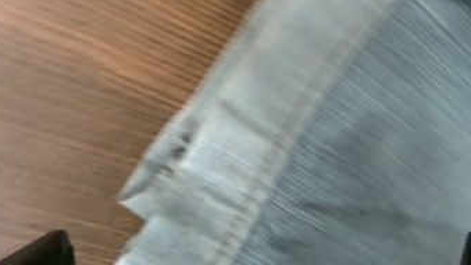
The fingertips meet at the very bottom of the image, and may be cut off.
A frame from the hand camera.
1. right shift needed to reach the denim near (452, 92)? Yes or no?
yes
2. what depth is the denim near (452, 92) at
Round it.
21 cm
